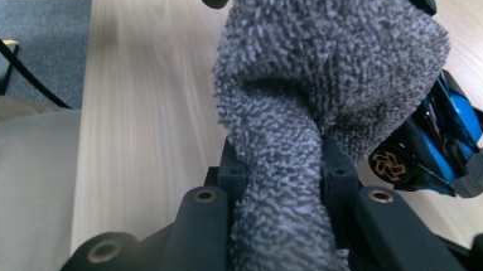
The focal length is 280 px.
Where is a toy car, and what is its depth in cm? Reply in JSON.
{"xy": [431, 158], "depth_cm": 13.4}
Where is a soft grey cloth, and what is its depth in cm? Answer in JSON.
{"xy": [333, 51], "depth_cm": 8.4}
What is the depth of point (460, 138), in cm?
13.1
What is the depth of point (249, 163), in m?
0.085
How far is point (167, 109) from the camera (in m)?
0.219
